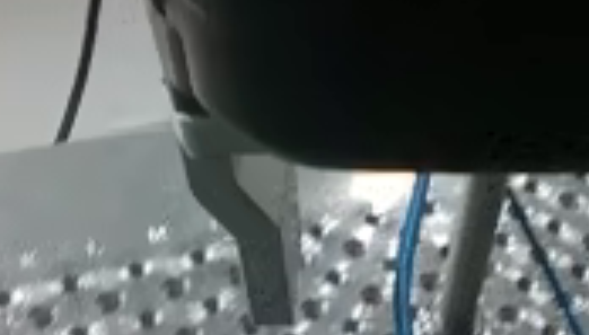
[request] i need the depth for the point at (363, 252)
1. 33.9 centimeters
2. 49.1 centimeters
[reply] 1.
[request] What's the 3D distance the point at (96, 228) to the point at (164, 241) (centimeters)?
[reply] 2.3 centimeters
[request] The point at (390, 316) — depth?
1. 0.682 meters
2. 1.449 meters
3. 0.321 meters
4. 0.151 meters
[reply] 3.
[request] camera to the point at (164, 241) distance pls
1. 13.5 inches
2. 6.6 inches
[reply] 1.
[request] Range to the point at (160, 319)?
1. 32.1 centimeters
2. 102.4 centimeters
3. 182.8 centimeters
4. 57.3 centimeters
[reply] 1.
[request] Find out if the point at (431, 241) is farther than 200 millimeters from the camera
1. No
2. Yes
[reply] 2.
